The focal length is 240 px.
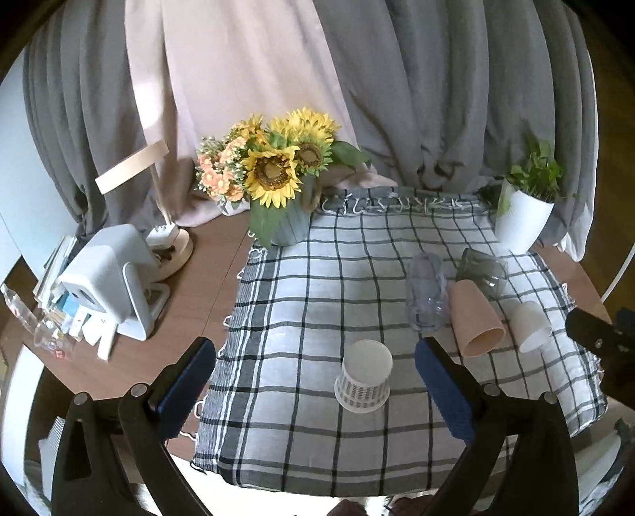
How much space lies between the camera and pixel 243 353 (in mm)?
348

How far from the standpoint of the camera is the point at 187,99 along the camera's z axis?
393 millimetres

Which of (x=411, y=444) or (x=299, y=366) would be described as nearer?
(x=411, y=444)

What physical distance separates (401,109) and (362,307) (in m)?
0.414

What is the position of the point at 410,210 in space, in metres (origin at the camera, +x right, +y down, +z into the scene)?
(0.243, -0.150, 0.571)

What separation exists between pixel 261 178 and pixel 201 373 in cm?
31.9

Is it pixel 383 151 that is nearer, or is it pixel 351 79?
pixel 351 79

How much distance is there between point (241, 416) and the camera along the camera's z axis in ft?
0.910

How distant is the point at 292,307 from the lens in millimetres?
405

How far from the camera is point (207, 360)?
0.312 ft

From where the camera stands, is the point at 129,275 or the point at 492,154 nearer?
the point at 129,275

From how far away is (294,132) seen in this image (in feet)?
1.165

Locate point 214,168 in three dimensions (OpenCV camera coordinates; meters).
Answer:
(-0.156, -0.156, 0.332)

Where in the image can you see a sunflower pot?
(288, 222)

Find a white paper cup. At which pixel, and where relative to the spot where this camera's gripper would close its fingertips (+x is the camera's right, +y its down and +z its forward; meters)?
[364,376], offset (0.049, 0.070, 0.091)

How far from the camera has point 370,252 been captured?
19.17 inches

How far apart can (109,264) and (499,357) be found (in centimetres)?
63.6

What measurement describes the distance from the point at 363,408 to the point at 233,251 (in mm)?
431

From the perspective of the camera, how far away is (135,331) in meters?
0.372

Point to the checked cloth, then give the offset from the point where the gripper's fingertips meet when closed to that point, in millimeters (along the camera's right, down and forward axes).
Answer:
(302,302), offset (-21, 20, 282)
